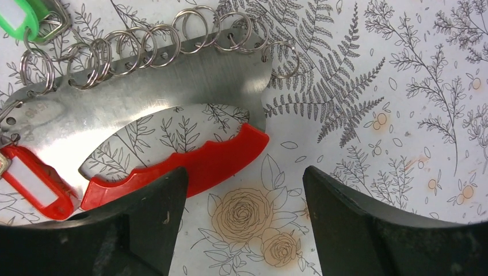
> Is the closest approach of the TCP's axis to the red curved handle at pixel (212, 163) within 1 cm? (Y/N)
N
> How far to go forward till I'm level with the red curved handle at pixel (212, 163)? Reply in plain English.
The axial distance from the jaws to the red curved handle at pixel (212, 163) is 0.6 cm.
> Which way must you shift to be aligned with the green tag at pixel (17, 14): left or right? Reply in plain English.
To center on the green tag at pixel (17, 14), the arm must translate left.
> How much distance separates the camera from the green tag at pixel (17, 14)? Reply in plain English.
From where the picture was taken, the green tag at pixel (17, 14) is about 12.0 cm away.
